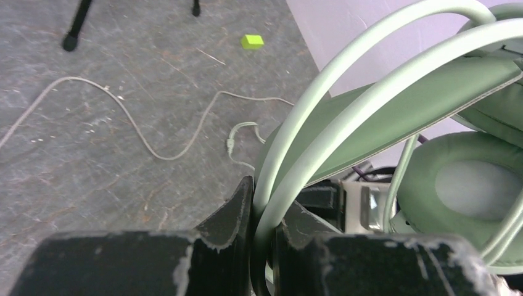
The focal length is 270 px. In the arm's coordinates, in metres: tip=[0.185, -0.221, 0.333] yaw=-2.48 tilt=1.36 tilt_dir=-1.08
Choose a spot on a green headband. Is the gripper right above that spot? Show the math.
Green headband: pixel (395, 117)
Going straight down, the gripper lands at: (262, 182)
Error right in the image ≈ 0.008 m
Error up in the image ≈ 0.009 m
Image right, in the arm's axes = (cos(yaw), sin(yaw)) = (cos(-2.48), sin(-2.48)) = (-0.789, -0.614)
Image up, in the arm's axes = (-sin(yaw), cos(yaw)) = (0.614, -0.789)
Move = error right · image right + error up · image up = 0.008 · (-0.789, -0.614) + 0.009 · (0.614, -0.789) = (-0.001, -0.012) m
Target = tip + move = (0.185, -0.221) + (-0.001, -0.012) = (0.184, -0.233) m
Length of the move = √((-0.001)² + (-0.012)²) = 0.012 m
Lined up (within 0.02 m)? 0.012 < 0.02, so yes
